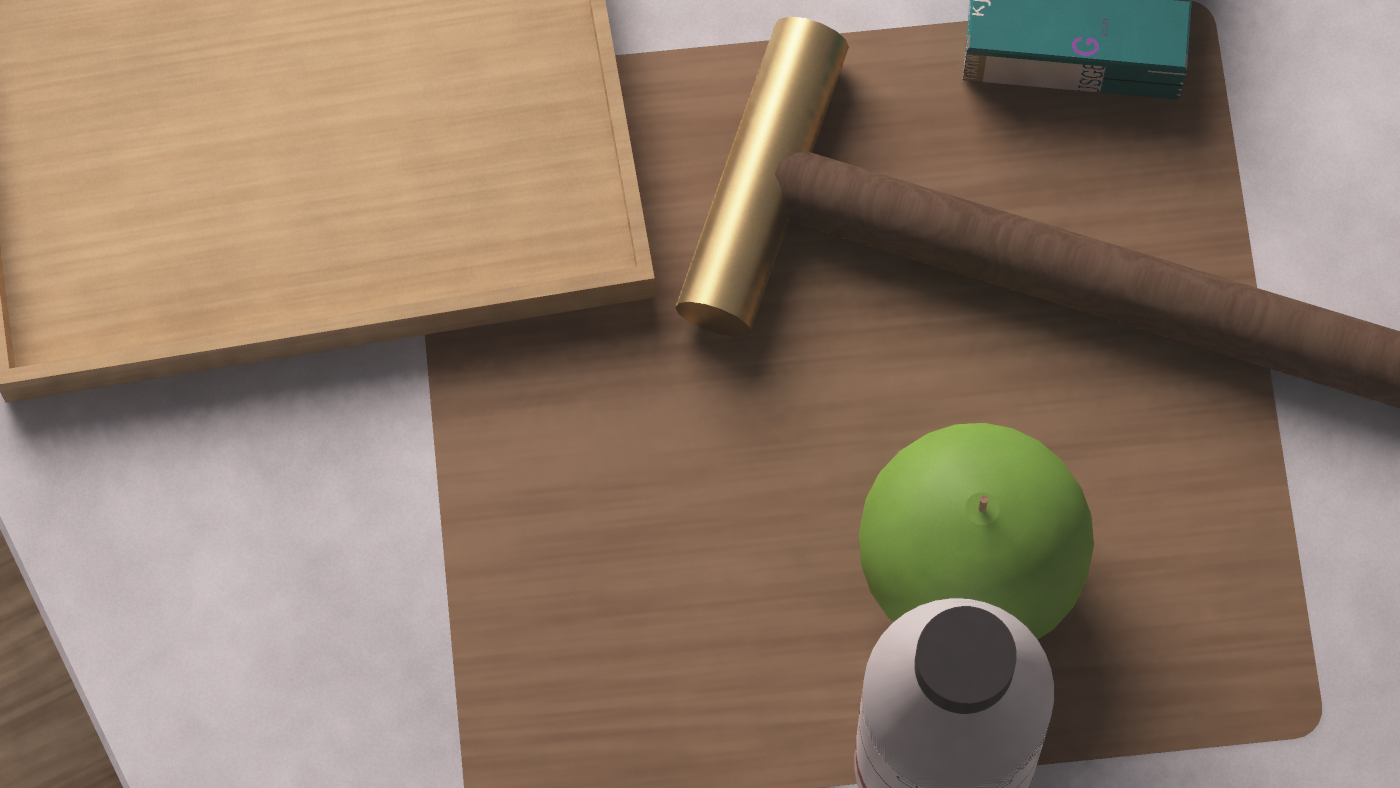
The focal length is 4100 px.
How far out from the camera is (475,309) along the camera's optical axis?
4.557 ft

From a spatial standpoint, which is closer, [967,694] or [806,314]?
[967,694]

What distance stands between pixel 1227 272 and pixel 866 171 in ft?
0.42

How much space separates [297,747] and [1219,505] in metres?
0.32

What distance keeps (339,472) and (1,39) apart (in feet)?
0.66

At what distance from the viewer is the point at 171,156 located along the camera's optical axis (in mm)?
1422

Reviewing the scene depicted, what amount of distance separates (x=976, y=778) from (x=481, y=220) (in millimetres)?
288

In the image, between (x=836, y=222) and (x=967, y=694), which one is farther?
(x=836, y=222)

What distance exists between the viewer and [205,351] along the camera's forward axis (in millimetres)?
1383

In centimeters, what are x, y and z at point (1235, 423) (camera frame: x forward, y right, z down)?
(139.2, 18.2, 1.0)

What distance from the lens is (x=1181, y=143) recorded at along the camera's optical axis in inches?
56.09

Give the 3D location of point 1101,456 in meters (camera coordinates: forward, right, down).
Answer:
(1.389, 0.136, 0.021)

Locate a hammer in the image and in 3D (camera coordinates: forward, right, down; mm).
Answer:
[981, 243], at (1387, 95, -51)

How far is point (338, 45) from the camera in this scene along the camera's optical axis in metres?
1.44

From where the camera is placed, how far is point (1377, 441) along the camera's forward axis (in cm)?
139.0

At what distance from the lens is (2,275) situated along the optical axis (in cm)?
140.5

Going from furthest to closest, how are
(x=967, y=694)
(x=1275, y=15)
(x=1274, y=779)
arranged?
(x=1275, y=15), (x=1274, y=779), (x=967, y=694)

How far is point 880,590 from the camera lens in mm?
1329
